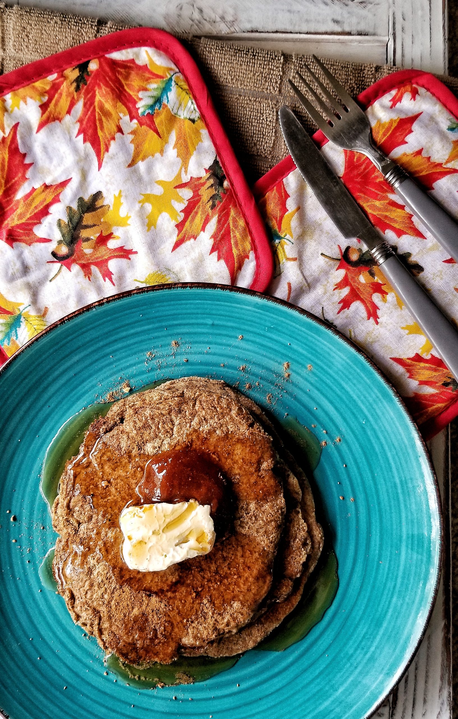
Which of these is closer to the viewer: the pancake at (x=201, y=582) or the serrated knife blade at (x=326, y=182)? The pancake
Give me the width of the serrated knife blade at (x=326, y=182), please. 1.7 cm
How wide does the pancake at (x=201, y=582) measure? 14.5 cm
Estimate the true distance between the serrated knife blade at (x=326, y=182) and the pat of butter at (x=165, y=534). 22.8 cm
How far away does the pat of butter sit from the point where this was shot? 32.3 cm
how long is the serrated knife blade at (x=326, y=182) 10.1 cm
